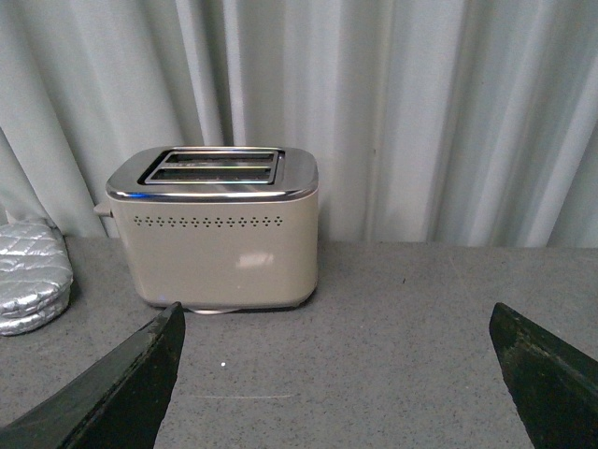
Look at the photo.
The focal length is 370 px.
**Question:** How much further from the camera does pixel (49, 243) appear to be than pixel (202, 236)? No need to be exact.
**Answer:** Just about 16 cm.

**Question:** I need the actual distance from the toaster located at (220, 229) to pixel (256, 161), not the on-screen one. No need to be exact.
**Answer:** Approximately 12 cm.

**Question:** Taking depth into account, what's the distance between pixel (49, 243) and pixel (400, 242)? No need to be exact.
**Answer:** My estimate is 58 cm.

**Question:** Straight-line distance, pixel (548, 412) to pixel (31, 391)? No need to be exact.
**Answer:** Looks like 49 cm.

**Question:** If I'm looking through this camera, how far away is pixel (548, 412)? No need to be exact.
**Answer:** Close to 8 cm.

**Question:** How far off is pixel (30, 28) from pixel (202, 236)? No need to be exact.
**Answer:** roughly 40 cm

